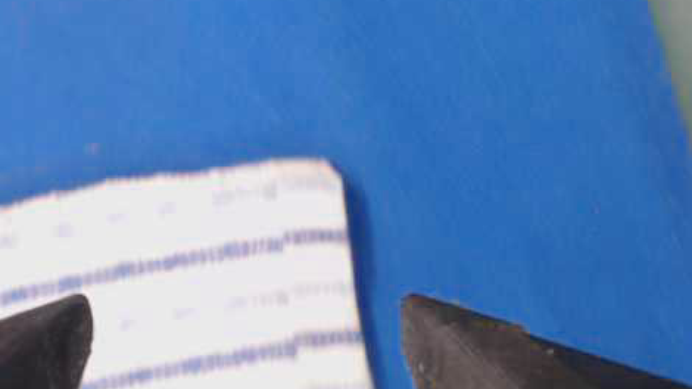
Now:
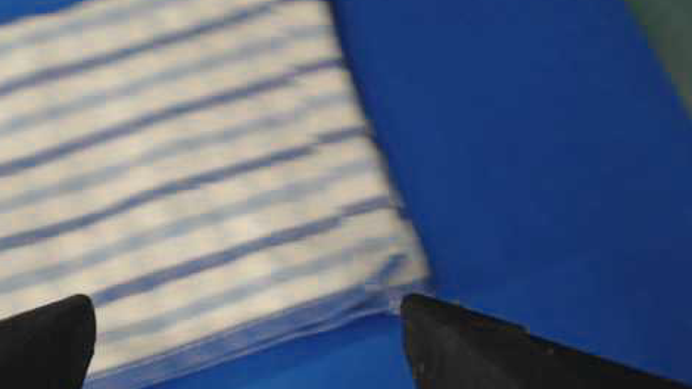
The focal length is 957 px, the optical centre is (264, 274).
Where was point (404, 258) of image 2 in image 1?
out of view
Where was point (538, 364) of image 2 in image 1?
on the gripper
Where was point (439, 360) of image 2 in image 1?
on the gripper
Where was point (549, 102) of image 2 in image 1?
out of view
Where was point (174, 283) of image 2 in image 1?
out of view
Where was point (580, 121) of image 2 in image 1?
out of view
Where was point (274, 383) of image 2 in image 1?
out of view
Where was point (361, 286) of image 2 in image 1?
out of view
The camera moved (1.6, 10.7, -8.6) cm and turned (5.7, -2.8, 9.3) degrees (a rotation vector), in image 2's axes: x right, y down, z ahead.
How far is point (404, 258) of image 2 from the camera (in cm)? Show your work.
In image 1: out of view, so can't triangulate
Estimated depth ≈ 30.3 cm
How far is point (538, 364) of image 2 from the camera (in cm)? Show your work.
In image 1: it moves with the camera, so can't triangulate
Estimated depth ≈ 10.8 cm
